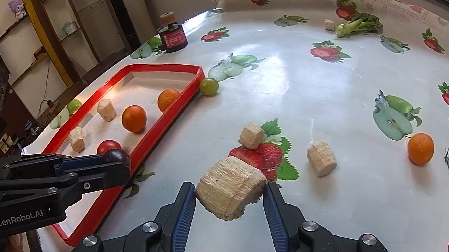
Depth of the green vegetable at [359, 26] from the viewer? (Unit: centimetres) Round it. 35cm
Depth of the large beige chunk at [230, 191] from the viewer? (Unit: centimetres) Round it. 11cm
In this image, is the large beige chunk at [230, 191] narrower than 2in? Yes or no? yes
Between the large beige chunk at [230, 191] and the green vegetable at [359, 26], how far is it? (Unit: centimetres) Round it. 47cm
